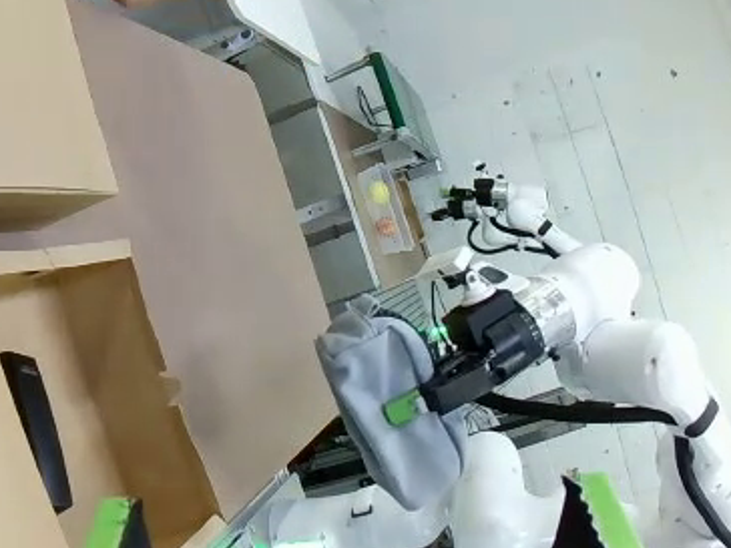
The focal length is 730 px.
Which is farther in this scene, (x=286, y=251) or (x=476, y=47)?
(x=476, y=47)

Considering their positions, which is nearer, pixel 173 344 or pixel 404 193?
pixel 173 344

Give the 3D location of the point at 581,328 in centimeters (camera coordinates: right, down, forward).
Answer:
(23.5, 5.7, 76.7)

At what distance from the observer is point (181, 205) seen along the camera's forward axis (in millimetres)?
840

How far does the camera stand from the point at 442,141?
346.3 cm

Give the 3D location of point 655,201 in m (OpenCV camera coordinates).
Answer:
(1.384, -0.355, 3.281)

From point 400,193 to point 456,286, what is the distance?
164.4cm

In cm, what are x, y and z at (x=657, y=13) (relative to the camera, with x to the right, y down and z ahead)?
(142.4, -127.4, 319.4)

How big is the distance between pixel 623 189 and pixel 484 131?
2.352 ft

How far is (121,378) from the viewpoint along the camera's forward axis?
566 millimetres

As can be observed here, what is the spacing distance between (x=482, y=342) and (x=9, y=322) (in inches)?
17.36

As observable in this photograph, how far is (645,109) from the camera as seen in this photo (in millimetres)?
3258

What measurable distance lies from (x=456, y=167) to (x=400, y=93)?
1252 millimetres

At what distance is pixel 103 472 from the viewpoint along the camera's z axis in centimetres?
55.1

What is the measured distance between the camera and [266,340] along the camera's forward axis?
3.135ft

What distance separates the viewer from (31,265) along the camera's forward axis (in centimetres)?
41.4

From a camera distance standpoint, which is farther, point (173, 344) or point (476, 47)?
point (476, 47)

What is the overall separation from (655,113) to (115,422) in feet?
10.660

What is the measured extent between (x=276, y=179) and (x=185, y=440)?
0.691 meters

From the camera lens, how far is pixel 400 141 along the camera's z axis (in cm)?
236.7

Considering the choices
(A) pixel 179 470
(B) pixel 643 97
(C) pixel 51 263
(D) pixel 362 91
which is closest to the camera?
(C) pixel 51 263

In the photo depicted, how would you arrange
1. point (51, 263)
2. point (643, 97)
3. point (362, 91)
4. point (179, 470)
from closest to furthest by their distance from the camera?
point (51, 263), point (179, 470), point (362, 91), point (643, 97)

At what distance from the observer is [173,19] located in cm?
214.2
